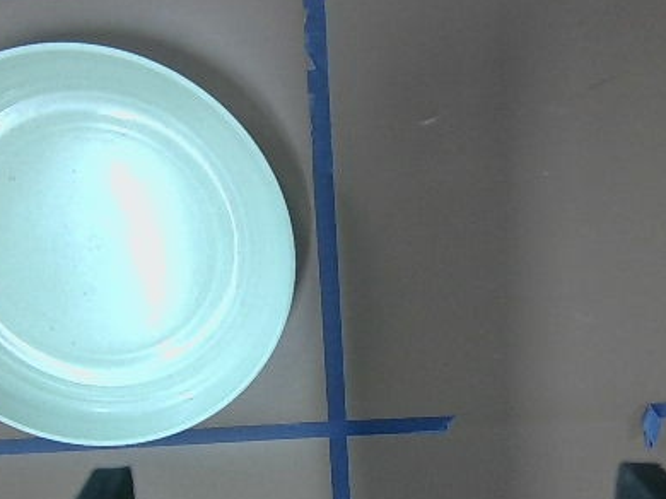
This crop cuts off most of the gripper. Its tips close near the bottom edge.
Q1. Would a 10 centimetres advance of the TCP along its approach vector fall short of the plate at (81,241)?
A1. yes

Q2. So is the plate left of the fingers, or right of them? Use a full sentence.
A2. Compared with the jaws, the plate is off to the left.

